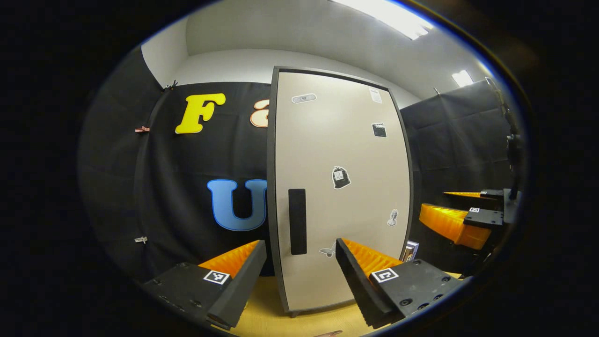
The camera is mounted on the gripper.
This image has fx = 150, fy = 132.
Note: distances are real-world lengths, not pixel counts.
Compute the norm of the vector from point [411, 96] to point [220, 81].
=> Around 282.1 centimeters
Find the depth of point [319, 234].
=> Around 29.9 centimeters
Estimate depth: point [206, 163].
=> Around 70.7 centimeters
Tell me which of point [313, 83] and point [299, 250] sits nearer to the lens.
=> Point [299, 250]
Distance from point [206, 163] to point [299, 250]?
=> Around 70.1 centimeters
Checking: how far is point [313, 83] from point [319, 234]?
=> Around 43.9 centimeters
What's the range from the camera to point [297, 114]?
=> Around 32.9 centimeters
